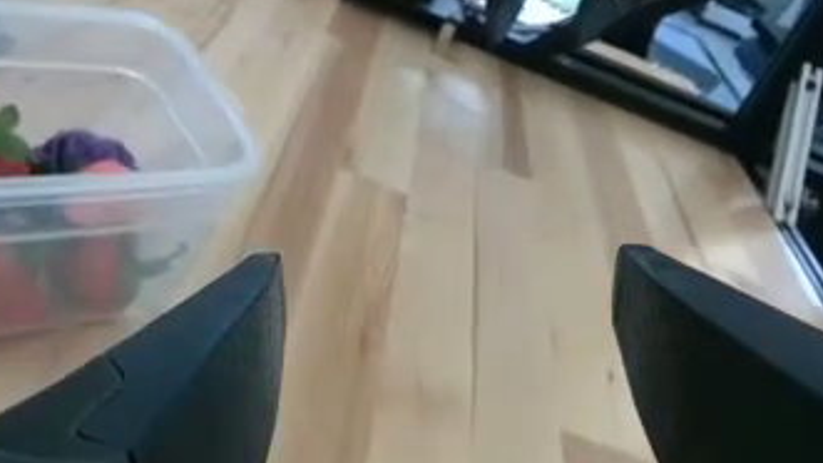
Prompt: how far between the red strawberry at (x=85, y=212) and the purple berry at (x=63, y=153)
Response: Approximately 7.0 cm.

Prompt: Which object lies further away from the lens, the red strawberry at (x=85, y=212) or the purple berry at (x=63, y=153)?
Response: The purple berry.

